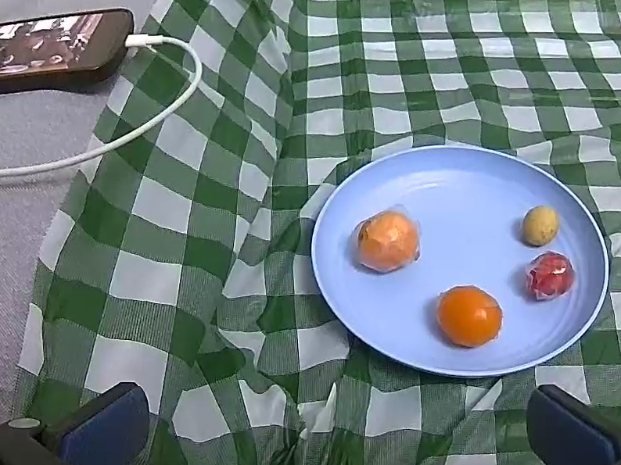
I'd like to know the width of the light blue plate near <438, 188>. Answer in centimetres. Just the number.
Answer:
20.2
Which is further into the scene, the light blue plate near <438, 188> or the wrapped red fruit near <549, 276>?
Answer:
light blue plate
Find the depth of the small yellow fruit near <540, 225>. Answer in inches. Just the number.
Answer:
15.5
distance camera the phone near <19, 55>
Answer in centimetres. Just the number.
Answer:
30.8
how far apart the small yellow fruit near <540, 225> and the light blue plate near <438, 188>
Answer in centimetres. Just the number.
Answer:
8.4
